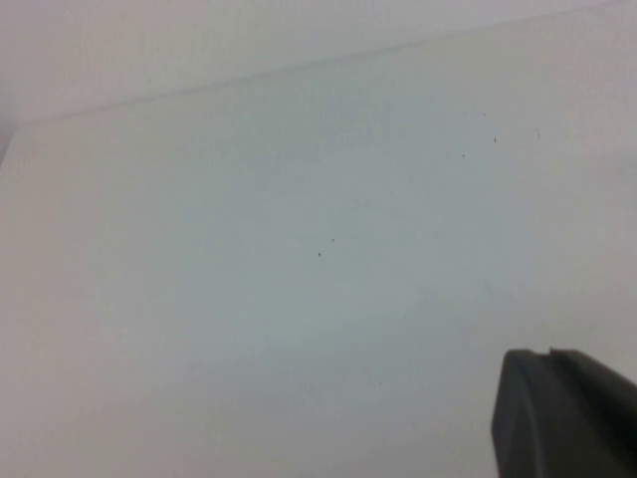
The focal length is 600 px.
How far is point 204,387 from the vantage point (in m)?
0.321

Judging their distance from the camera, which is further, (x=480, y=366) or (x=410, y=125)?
(x=410, y=125)

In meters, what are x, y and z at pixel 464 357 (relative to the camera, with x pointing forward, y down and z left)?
(0.308, 0.057, -0.073)

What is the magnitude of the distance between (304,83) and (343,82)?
0.038 metres

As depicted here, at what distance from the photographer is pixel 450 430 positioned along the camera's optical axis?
11.00 inches

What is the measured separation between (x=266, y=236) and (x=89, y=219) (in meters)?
0.145

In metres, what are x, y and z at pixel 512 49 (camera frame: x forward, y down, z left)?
(0.547, -0.175, -0.171)

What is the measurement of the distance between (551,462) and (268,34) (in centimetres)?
52.6

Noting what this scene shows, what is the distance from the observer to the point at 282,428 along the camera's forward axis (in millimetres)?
295

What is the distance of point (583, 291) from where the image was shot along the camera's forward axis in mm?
327

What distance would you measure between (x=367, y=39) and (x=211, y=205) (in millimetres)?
244

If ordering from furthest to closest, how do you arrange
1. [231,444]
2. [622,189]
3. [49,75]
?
[49,75], [622,189], [231,444]

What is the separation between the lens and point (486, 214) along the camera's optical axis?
38.5cm

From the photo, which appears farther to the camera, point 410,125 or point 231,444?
point 410,125

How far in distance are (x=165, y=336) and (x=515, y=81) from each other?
13.71 inches

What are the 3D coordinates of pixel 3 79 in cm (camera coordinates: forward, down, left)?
(53.8, -14.6, 27.9)

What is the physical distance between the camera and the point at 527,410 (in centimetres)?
9.8

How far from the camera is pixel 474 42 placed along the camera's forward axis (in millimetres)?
569

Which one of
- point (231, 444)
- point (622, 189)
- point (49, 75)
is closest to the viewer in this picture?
point (231, 444)

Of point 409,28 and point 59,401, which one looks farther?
point 409,28

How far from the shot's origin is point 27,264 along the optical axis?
424 millimetres

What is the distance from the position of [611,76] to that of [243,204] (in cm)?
30.9

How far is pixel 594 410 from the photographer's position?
0.092 meters
